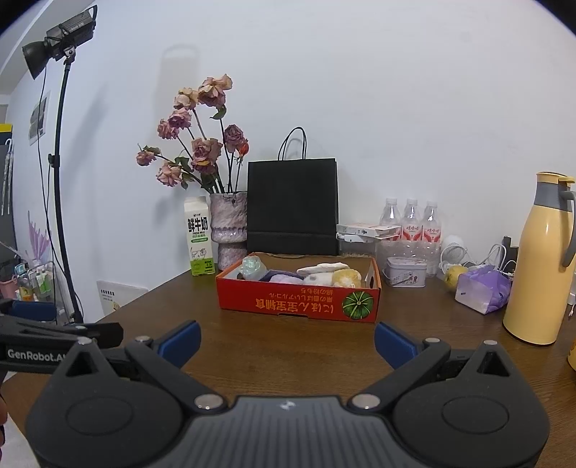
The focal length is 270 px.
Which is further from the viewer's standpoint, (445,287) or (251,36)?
(251,36)

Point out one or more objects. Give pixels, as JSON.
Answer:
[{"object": "light stand", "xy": [57, 187]}]

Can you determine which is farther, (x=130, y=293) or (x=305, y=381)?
(x=130, y=293)

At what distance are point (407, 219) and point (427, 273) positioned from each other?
0.17m

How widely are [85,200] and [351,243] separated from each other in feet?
4.37

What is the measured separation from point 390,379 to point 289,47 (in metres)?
0.97

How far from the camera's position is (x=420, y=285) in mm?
646

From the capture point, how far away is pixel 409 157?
0.69 meters

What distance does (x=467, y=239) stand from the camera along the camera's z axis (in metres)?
0.70

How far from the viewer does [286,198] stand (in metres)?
0.71

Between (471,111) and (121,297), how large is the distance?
5.433ft

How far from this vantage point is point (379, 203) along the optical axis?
0.75m

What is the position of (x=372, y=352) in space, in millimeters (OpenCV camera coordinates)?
(133, 147, 391)

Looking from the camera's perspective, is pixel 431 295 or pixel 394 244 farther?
pixel 394 244

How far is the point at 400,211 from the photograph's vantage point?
73.5 cm

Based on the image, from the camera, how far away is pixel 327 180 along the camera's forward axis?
2.179 feet

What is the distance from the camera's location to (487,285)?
47.0 cm

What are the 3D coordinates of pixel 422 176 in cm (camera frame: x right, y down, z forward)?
(39.6, -24.6, 69.6)
